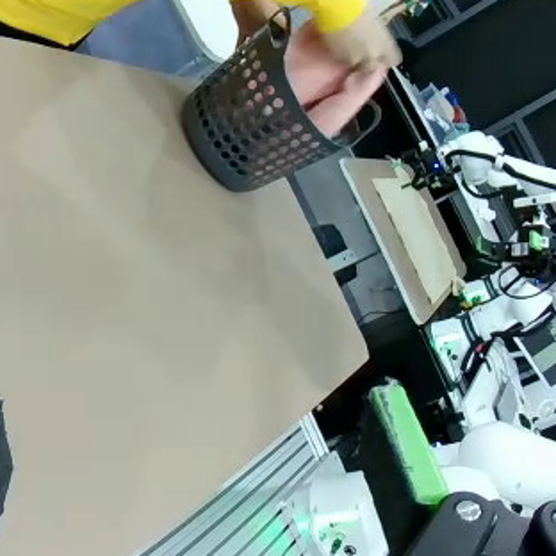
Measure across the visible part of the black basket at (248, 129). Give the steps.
True size ≈ 19.9 cm
Edges: (229, 58), (282, 175)
Size in the image = √((282 - 229)² + (175 - 58)²) = 128 px
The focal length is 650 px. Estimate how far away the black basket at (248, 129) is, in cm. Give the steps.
Depth = focal length · true size / size in the image = 650 · 19.9 / 128 = 101.1 cm
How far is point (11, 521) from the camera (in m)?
0.472
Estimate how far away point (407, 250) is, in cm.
210.1
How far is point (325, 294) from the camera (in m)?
1.153
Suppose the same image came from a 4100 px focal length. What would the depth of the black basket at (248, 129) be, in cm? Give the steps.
Depth = focal length · true size / size in the image = 4100 · 19.9 / 128 = 637.4 cm
